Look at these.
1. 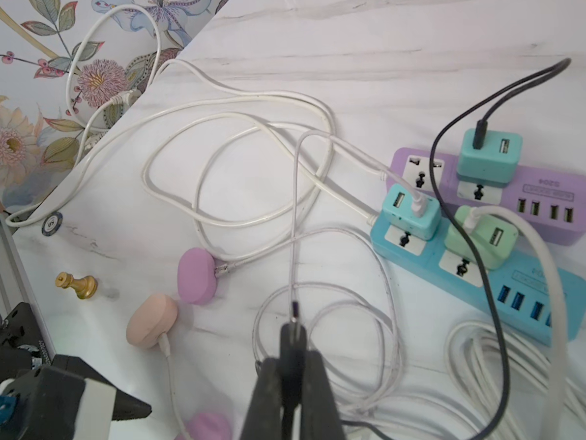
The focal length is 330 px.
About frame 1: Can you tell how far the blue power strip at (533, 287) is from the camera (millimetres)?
~249 mm
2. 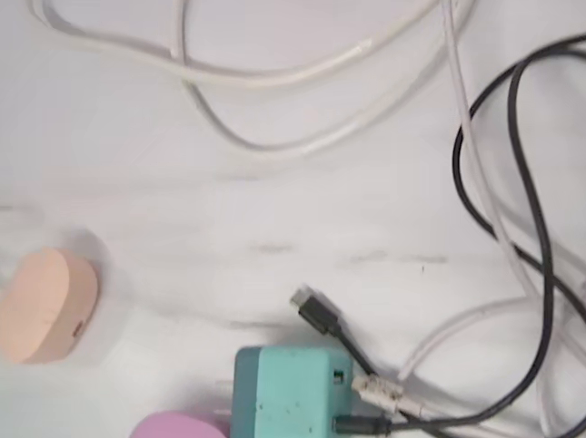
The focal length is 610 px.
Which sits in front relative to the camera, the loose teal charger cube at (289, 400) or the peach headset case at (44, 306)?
The loose teal charger cube
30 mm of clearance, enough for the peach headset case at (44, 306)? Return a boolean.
False
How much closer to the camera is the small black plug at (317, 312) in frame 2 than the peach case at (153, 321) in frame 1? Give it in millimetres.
92 mm
